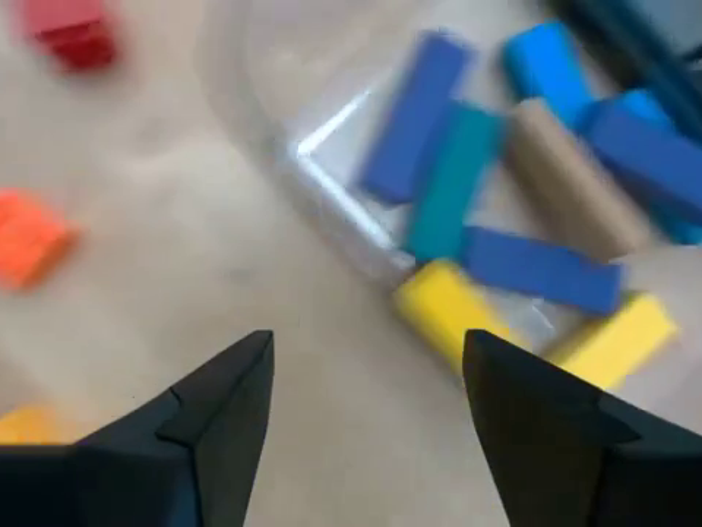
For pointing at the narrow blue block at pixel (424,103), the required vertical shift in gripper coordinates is up.
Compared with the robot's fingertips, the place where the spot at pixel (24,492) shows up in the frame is lower.
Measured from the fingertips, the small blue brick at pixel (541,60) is 0.174 meters away.
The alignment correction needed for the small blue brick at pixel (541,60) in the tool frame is 0.087 meters to the right and 0.068 meters up.
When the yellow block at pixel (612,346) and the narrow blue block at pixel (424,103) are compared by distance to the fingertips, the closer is the narrow blue block.
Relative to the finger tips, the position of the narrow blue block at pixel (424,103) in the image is higher.
